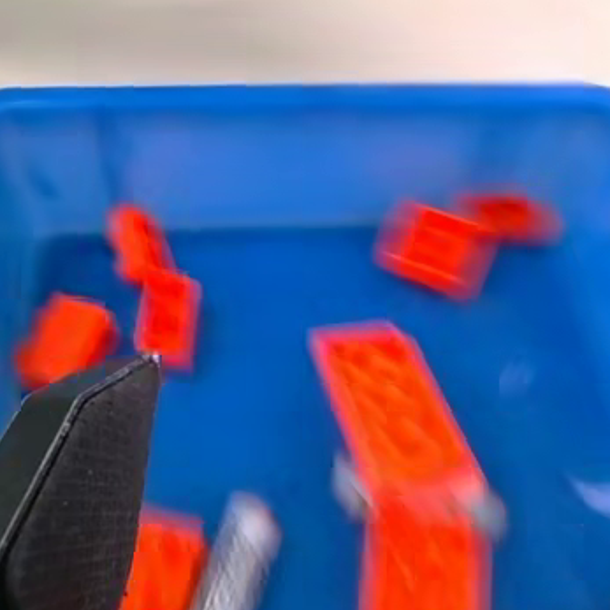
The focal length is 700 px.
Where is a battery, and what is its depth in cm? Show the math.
Pixel: (225, 570)
Edges: (198, 585), (258, 606)
Size in pixels = sqrt((258 - 198)^2 + (606 - 585)^2) = 64 px
Physical size ≈ 1.8 cm
Depth = focal length * physical size / size in pixels = 700 * 1.8 / 64 = 19.7 cm
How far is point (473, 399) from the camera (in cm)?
23.8
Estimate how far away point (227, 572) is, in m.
0.189
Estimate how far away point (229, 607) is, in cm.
18.4
